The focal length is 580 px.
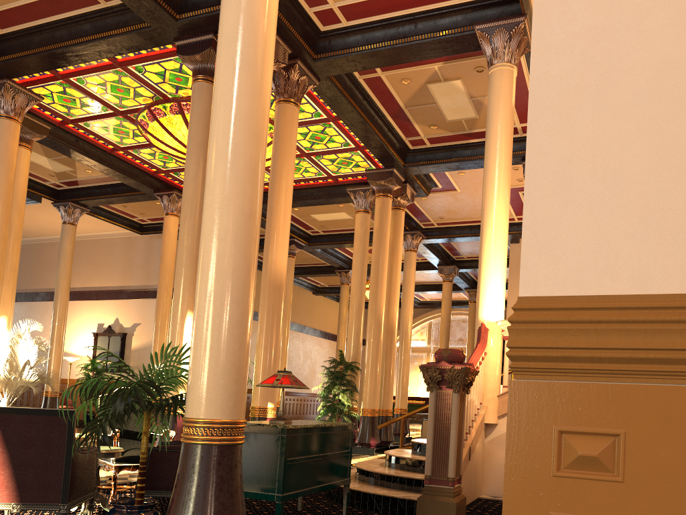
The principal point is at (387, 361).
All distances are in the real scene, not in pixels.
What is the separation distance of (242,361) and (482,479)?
14.4 feet

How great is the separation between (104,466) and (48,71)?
7.34 m

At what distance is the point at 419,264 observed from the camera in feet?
69.4

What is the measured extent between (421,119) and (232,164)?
26.0ft

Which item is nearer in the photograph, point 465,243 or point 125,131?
point 125,131

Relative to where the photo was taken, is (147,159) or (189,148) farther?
(147,159)

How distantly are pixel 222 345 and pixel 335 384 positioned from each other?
873cm

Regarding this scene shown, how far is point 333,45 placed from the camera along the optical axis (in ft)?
27.0

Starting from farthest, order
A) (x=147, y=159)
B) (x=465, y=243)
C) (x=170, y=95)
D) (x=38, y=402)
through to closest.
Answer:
(x=38, y=402), (x=465, y=243), (x=147, y=159), (x=170, y=95)

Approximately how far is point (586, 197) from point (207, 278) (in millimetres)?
2549

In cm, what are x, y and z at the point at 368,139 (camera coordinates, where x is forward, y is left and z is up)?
(1077, 43, 410)

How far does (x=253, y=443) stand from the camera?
4424 millimetres

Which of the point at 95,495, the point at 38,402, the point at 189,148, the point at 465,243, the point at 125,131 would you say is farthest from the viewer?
the point at 38,402

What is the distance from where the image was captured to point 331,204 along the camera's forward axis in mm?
14451

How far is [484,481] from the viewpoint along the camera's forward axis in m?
7.11

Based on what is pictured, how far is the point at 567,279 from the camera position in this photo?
1383mm

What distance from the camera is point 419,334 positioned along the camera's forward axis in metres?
29.6

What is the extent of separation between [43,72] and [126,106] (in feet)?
4.50

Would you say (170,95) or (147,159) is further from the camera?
(147,159)

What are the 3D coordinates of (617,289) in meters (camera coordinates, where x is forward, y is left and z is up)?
(1.34, -0.52, 0.17)

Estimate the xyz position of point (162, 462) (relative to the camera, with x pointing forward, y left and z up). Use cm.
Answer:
(467, 180, -81)

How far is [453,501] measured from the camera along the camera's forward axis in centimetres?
526

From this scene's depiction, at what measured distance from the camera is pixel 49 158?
13230 millimetres
